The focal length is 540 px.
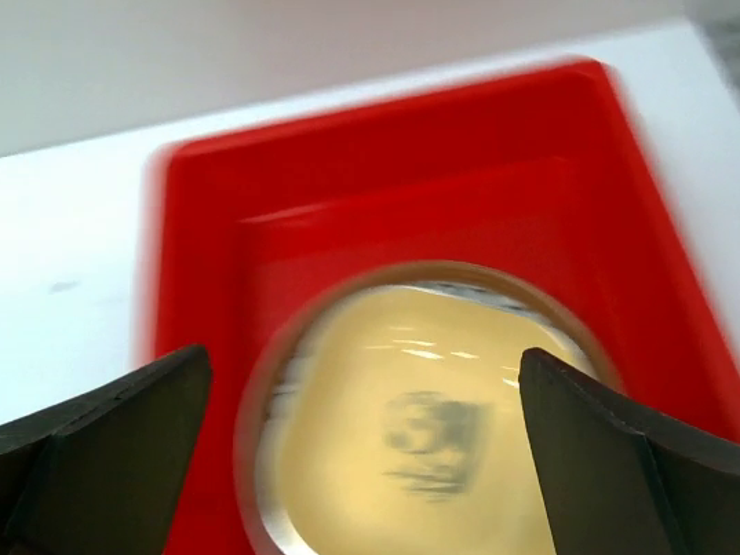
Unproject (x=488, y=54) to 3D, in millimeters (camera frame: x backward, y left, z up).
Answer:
(-446, -98, 184)

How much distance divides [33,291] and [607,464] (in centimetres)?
44.2

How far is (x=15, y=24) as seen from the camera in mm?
381

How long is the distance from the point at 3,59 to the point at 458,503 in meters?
0.440

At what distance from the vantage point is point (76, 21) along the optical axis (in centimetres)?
38.4

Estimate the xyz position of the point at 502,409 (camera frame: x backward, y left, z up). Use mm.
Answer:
(-267, -66, -66)

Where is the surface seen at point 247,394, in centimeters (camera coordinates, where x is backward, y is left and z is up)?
(-34.9, 7.9, -7.6)

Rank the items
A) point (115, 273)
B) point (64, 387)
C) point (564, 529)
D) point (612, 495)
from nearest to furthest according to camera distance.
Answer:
point (612, 495)
point (564, 529)
point (64, 387)
point (115, 273)

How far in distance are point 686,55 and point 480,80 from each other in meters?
0.204

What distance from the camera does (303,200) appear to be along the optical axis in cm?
39.4

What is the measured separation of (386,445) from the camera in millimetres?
269

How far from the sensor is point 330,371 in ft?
0.917

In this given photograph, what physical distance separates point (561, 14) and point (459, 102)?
160 millimetres

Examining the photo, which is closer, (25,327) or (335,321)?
(335,321)

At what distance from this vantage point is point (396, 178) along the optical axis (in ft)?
1.265

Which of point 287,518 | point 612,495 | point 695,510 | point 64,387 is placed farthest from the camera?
point 64,387

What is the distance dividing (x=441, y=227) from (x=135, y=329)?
228mm

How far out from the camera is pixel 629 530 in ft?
0.266

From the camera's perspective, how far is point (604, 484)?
0.295ft

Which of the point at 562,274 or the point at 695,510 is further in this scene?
the point at 562,274

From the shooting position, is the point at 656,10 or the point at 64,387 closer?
the point at 64,387

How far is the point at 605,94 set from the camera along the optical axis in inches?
12.35

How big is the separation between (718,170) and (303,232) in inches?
11.56
